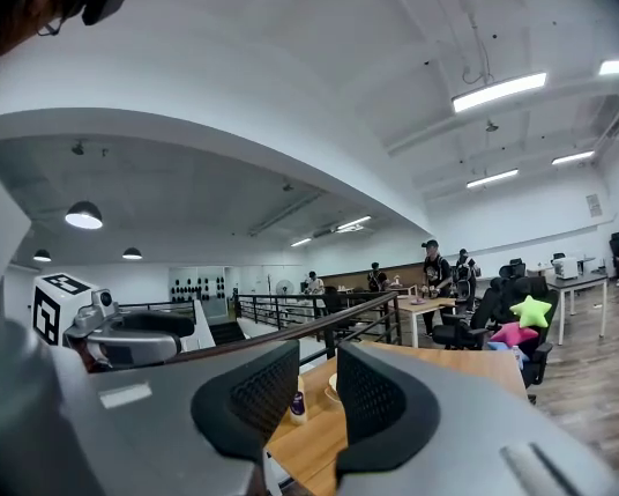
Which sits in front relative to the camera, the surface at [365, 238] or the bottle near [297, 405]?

bottle near [297, 405]

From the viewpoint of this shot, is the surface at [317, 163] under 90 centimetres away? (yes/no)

No.

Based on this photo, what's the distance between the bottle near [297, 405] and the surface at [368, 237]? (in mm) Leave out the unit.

6424

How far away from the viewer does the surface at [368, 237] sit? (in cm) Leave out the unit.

638.1

